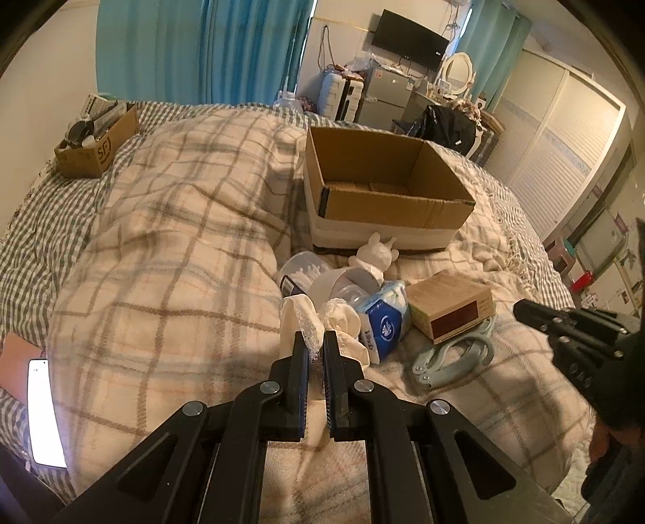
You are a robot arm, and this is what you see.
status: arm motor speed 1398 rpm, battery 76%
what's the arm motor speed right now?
1398 rpm
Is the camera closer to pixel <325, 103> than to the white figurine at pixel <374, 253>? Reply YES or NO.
NO
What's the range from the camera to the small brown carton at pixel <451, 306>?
196 mm
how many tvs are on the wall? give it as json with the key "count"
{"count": 1}
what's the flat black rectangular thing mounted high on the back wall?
it's a tv.
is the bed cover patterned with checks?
yes, it is
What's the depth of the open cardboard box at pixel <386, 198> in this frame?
257 mm
